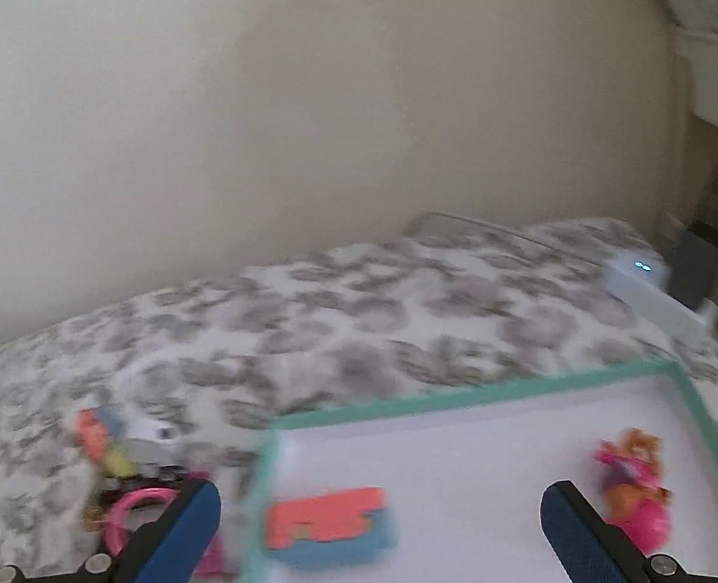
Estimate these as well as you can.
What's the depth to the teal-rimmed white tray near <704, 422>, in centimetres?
16.6 centimetres
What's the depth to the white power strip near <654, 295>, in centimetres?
26.7 centimetres
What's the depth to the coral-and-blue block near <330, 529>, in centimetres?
18.0 centimetres
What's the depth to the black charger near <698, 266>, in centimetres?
22.1 centimetres
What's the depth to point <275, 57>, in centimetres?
38.2 centimetres
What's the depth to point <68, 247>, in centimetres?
51.2 centimetres
